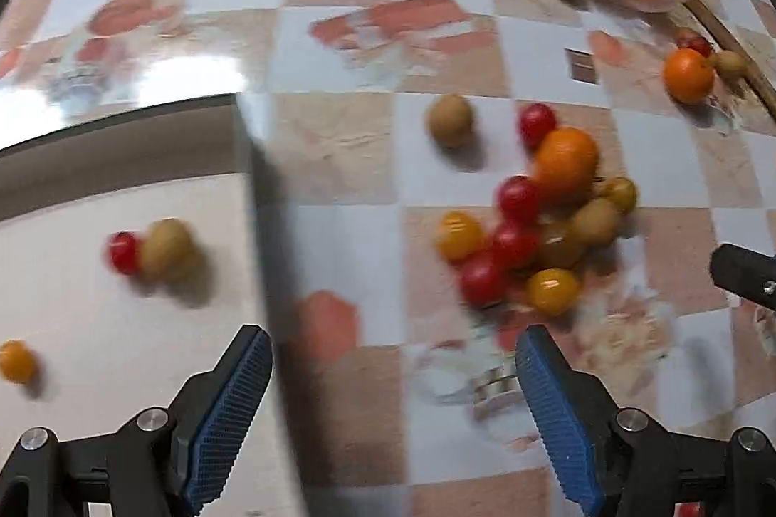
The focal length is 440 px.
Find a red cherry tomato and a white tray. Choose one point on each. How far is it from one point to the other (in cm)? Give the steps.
Red cherry tomato: at (518, 195), depth ≈ 19.4 cm
White tray: at (20, 223), depth ≈ 17.8 cm
Offset across the image ≈ 26.4 cm
Depth offset = 19.4 − 17.8 = 1.6 cm
Straight-line distance = √(offset across the image² + depth offset²) = √(26.4² + 1.6²) = 26.4 cm
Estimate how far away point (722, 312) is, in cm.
20.4
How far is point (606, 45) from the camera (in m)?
0.258
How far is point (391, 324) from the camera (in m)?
0.188
